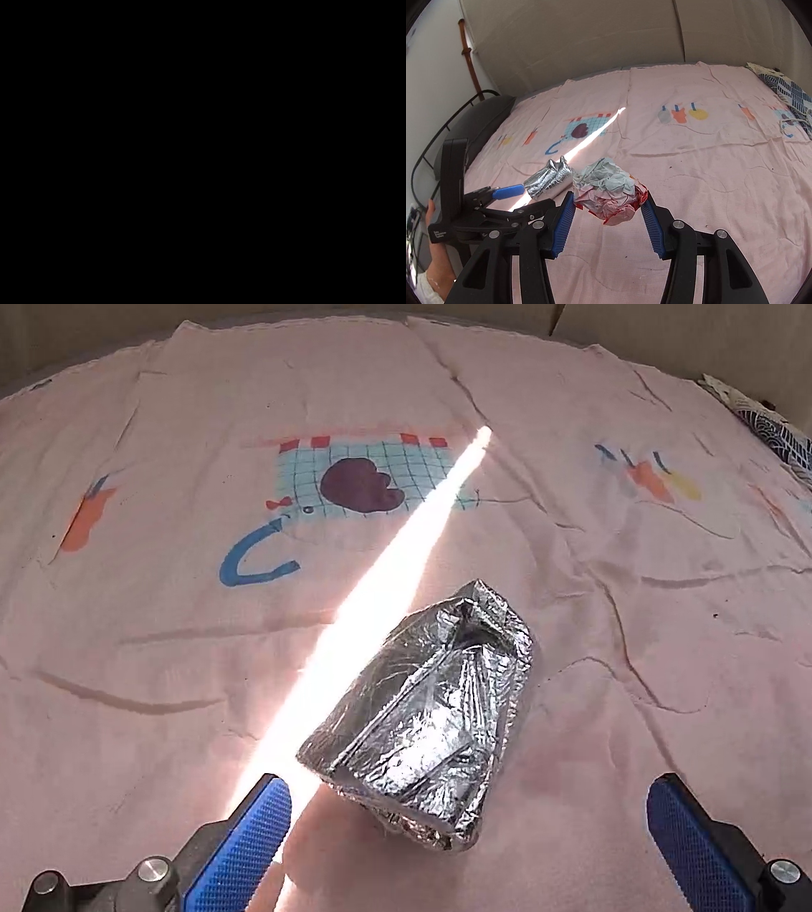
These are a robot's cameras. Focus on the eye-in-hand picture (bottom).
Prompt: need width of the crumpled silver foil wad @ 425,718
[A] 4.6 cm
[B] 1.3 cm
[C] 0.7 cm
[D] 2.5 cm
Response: [A]

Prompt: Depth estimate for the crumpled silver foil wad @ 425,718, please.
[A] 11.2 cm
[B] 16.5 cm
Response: [A]

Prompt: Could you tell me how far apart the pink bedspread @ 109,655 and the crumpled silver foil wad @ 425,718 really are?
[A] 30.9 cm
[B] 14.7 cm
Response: [B]

